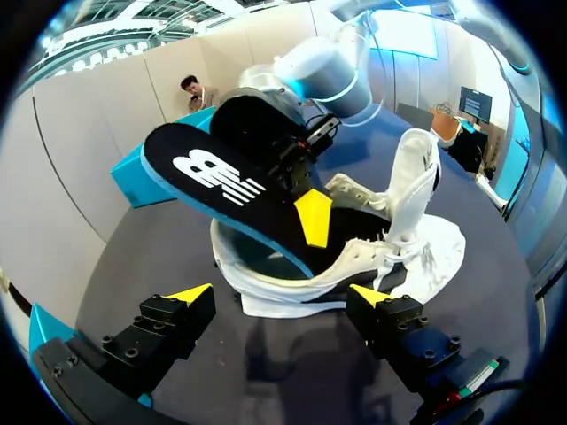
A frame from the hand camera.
[request] Depth estimate for the shoe at 354,257, please. [inches]
[reply] 5 in
[request] What is the distance between the camera and the surface at 183,101 (inches)?
[reply] 71 in
[request] I want to know how far the surface at 127,195 is from the camera. [inches]
[reply] 16 in
[request] Tell me the distance from the viewpoint to the surface at 208,306. [inches]
[reply] 4 in
[request] Estimate how far from the lens the surface at 284,174 is. [inches]
[reply] 7 in
